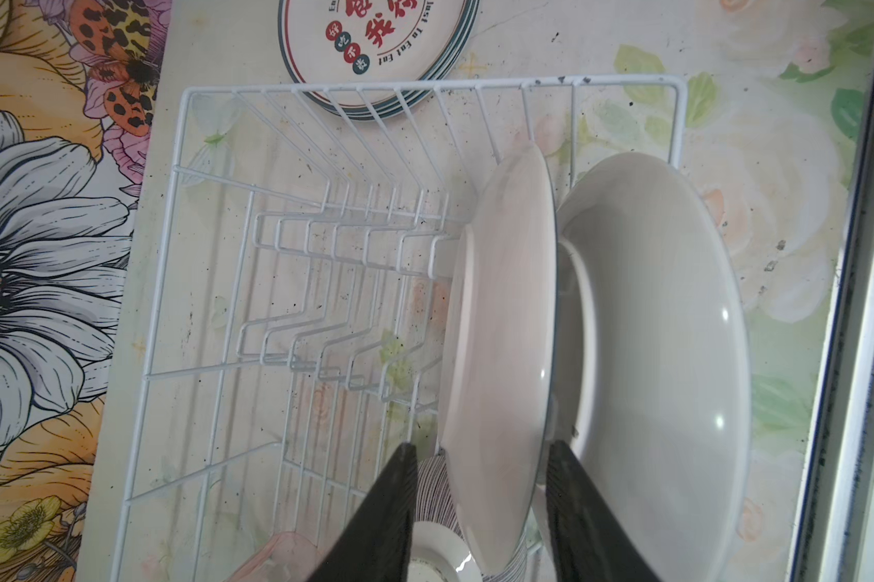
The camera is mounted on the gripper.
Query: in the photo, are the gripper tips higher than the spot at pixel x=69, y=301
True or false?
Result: False.
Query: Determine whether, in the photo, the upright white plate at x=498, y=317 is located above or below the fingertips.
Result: Above.
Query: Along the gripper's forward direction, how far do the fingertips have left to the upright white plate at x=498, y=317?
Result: Approximately 35 millimeters.
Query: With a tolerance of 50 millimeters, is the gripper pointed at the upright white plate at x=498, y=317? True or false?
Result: True.
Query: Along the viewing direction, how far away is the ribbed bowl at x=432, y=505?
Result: Approximately 234 millimeters.
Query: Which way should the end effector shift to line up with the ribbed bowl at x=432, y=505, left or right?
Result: Left.
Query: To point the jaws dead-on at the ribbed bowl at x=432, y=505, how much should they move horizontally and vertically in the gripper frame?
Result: 32 millimeters left, 152 millimeters down.
